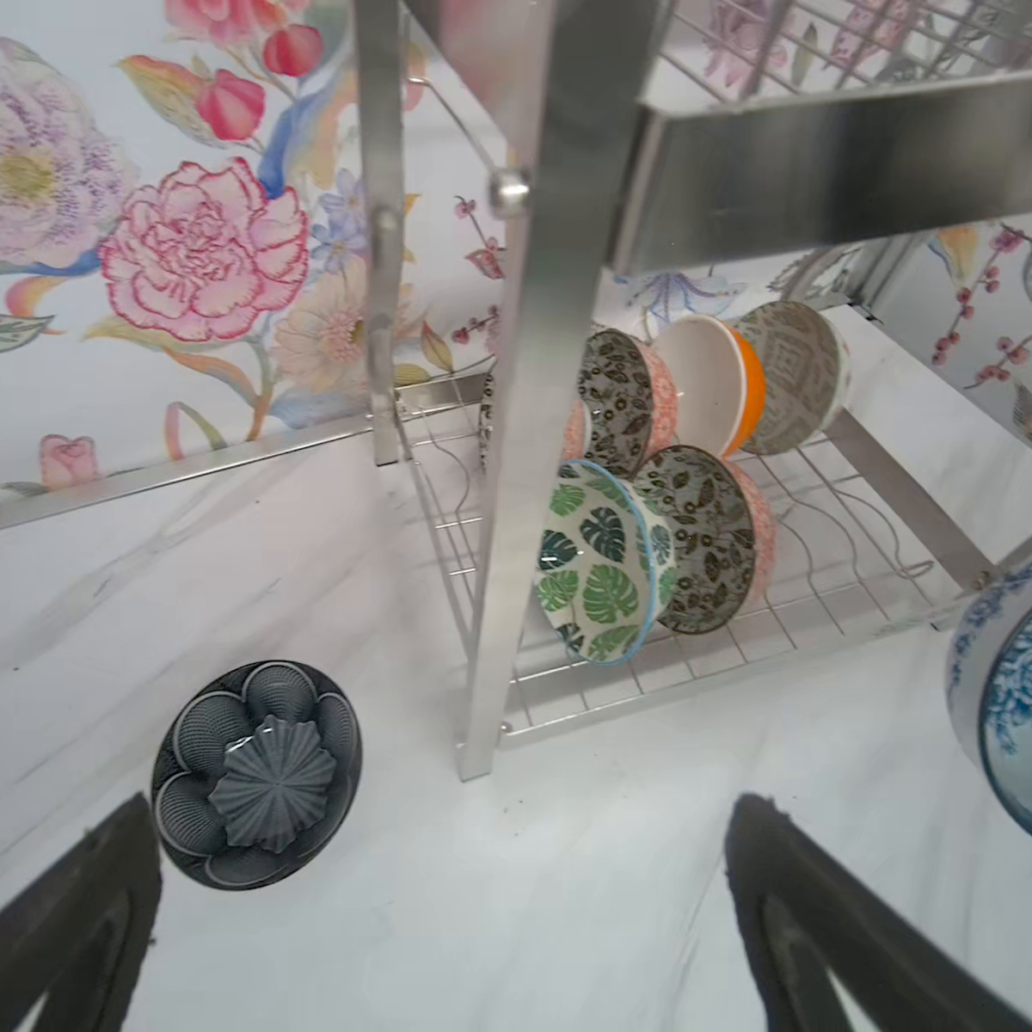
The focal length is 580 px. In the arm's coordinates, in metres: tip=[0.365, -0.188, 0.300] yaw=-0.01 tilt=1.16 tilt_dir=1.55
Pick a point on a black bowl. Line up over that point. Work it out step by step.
Black bowl: at (257, 776)
Spot straight below the gripper: (433, 959)
Error right in the picture: about -0.109 m
Error up in the picture: about 0.084 m
Picture right, in the arm's axes = (cos(yaw), sin(yaw)) = (cos(-0.01), sin(-0.01)) = (1.000, -0.010)
Picture up, in the arm's axes = (-sin(yaw), cos(yaw)) = (0.010, 1.000)
Move = error right * picture right + error up * picture up = -0.109 * (1.000, -0.010) + 0.084 * (0.010, 1.000) = (-0.108, 0.085) m
New position = tip + move = (0.365, -0.188) + (-0.108, 0.085) = (0.257, -0.103) m
Distance to move = sqrt((-0.108)^2 + 0.085^2) = 0.137 m
Lined up already (within 0.02 m)? 0.137 >= 0.02, so no
